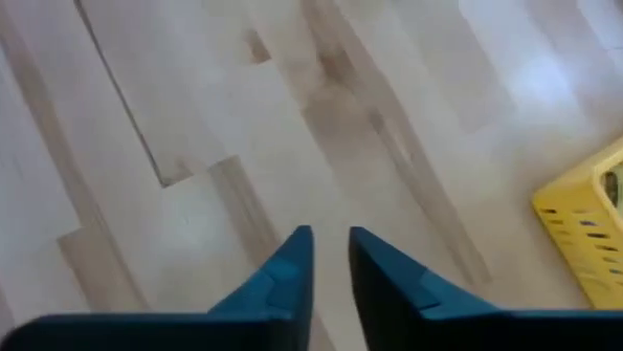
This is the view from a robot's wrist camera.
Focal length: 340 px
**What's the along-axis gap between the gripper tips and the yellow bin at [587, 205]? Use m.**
0.057

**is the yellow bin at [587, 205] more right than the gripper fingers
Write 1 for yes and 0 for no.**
1

